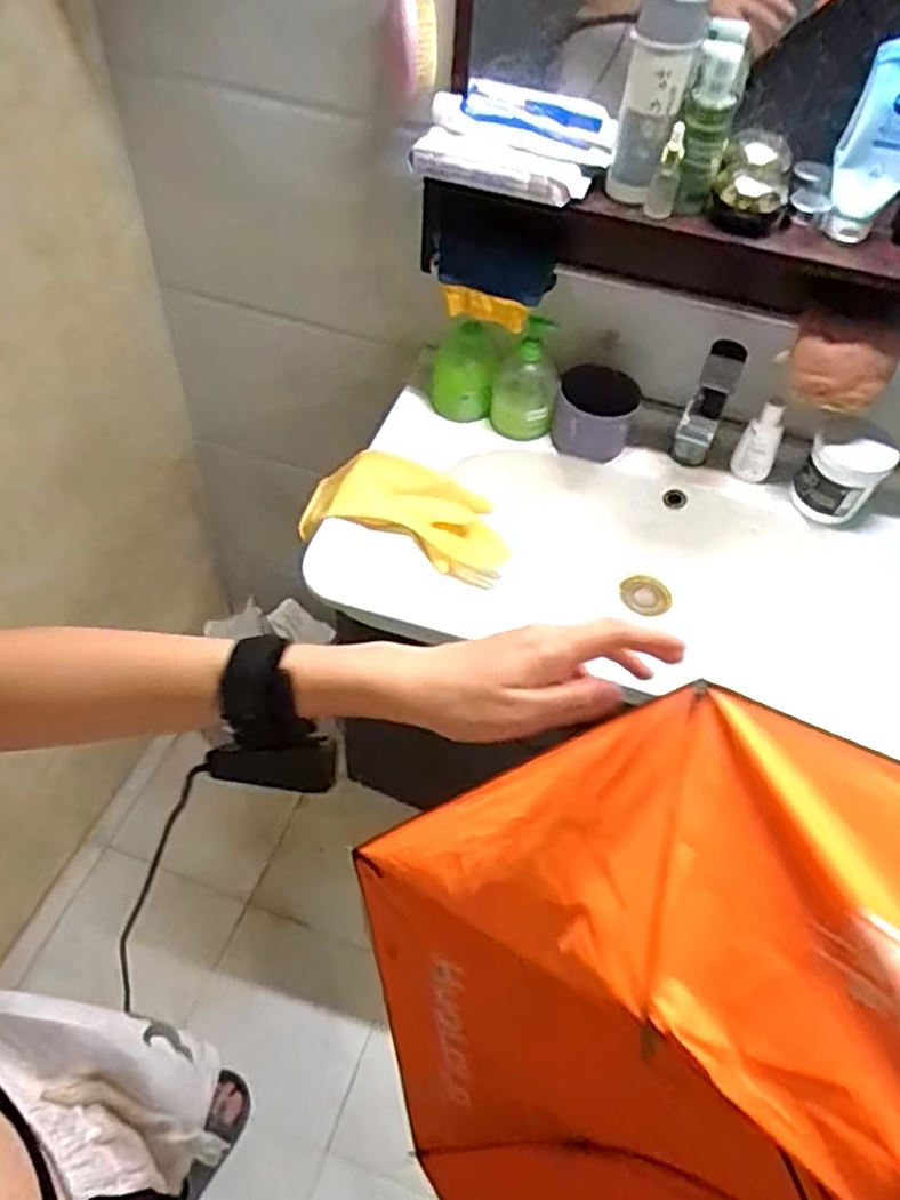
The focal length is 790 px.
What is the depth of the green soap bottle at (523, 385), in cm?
105.0
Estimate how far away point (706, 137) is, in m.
0.826
